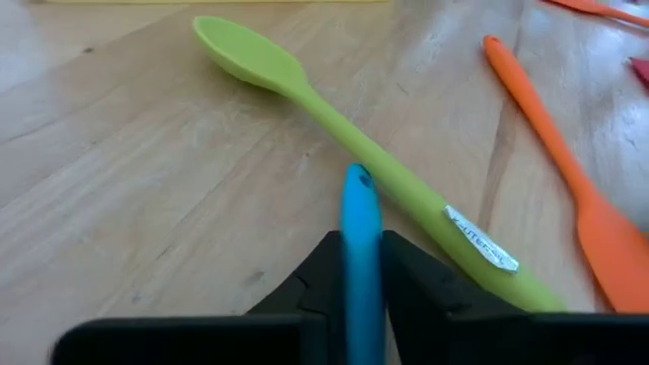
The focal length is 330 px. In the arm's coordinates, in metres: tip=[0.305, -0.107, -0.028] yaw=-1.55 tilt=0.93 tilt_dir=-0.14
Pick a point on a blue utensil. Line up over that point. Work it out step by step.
Blue utensil: at (360, 238)
Where the gripper would land: (357, 243)
Error right in the picture ≈ -0.003 m
Error up in the picture ≈ -0.003 m
Picture right, in the arm's axes = (cos(yaw), sin(yaw)) = (cos(-1.55), sin(-1.55)) = (0.021, -1.000)
Picture up, in the arm's axes = (-sin(yaw), cos(yaw)) = (1.000, 0.021)
Move = error right × picture right + error up × picture up = -0.003 × (0.021, -1.000) + (-0.003) × (1.000, 0.021) = (-0.003, 0.003) m
Target = tip + move = (0.305, -0.107) + (-0.003, 0.003) = (0.302, -0.104) m
Length of the move = √((-0.003)² + 0.003²) = 0.004 m
Lined up to begin with (within 0.02 m)? 0.004 < 0.02, so yes
